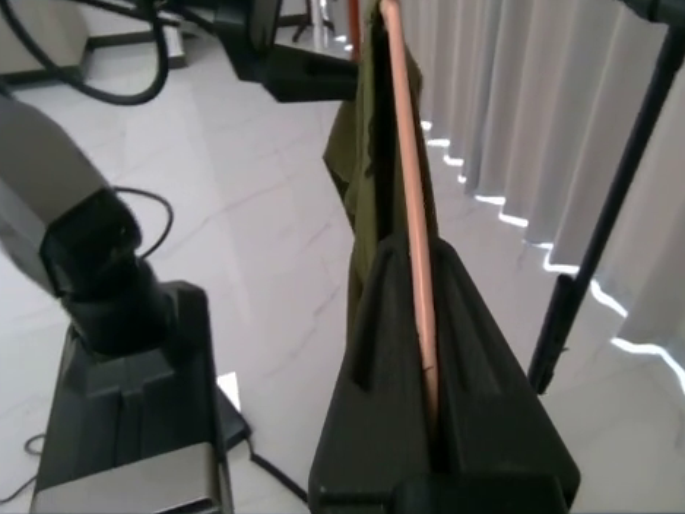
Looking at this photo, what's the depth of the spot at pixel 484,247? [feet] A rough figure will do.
6 feet

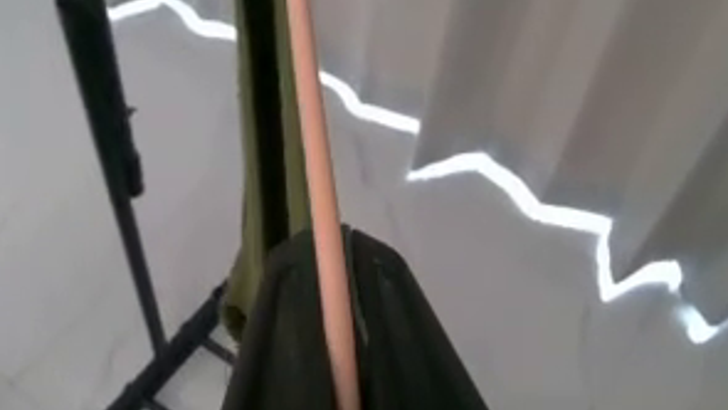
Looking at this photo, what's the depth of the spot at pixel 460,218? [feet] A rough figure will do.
5 feet

